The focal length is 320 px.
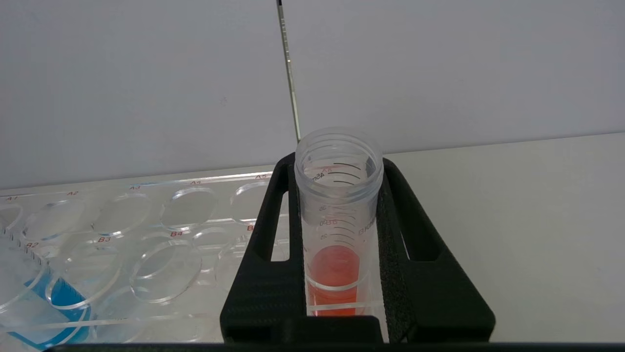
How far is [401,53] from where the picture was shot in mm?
242

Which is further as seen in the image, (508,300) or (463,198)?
(463,198)

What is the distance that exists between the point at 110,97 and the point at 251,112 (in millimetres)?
119

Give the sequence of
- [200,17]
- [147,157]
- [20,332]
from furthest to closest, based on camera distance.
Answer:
1. [147,157]
2. [200,17]
3. [20,332]

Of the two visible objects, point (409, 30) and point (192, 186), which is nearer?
point (409, 30)

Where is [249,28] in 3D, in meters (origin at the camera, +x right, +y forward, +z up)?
(-0.043, 0.227, 0.105)

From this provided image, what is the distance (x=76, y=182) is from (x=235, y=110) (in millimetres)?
200

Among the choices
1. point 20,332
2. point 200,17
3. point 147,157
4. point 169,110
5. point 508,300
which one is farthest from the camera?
point 147,157

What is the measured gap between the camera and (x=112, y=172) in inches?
12.57

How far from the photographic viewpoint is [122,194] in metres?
0.307

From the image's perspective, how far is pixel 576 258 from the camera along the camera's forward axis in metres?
0.209

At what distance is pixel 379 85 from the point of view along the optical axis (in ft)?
0.851

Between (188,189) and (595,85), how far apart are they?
1.210 ft

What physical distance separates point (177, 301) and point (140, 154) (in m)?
0.161

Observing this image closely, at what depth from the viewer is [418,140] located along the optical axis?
0.977ft

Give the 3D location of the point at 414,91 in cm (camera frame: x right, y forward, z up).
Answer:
(8.8, 26.4, 6.9)

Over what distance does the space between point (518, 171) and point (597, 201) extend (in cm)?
5.7

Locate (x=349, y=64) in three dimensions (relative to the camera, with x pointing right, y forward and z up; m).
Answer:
(0.031, 0.247, 0.086)

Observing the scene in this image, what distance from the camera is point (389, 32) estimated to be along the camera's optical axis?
231mm

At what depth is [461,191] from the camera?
26.7 centimetres

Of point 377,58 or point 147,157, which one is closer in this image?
point 377,58

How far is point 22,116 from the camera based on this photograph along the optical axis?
0.276 meters

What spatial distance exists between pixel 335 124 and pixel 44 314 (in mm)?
232
